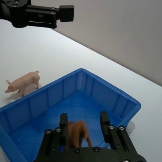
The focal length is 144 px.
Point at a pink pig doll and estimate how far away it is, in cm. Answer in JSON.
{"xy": [22, 82], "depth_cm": 35.8}
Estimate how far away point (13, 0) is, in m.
0.170
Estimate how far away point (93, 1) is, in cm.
54.4
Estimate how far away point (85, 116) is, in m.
0.344
